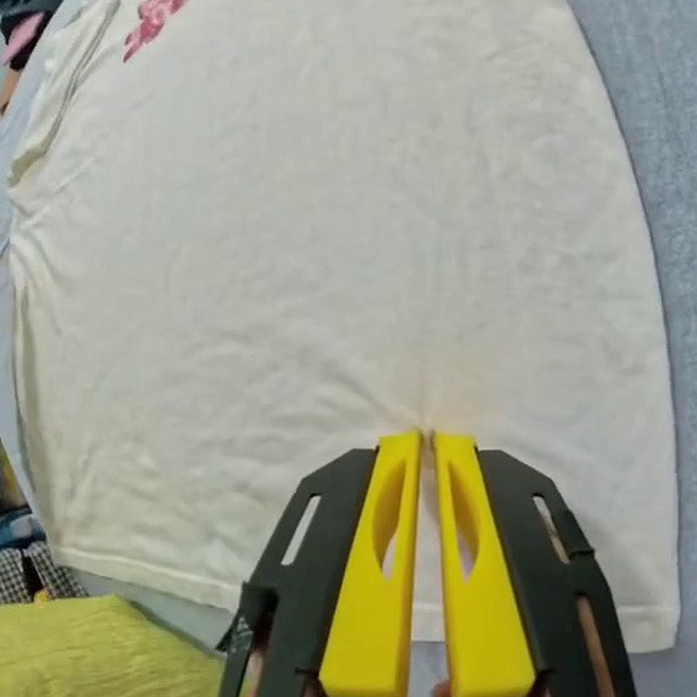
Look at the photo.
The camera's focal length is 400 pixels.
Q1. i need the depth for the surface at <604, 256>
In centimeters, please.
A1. Its depth is about 17.4 centimeters.

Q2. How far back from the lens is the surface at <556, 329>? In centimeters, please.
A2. Estimated at 18.5 centimeters.

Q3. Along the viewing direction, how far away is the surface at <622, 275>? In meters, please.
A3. The camera is 0.169 meters from the surface at <622, 275>.

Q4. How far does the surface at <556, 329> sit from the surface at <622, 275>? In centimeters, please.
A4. roughly 4.4 centimeters

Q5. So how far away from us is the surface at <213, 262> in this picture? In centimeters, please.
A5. About 29.0 centimeters from the camera.

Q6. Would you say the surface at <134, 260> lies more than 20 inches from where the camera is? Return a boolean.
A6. false

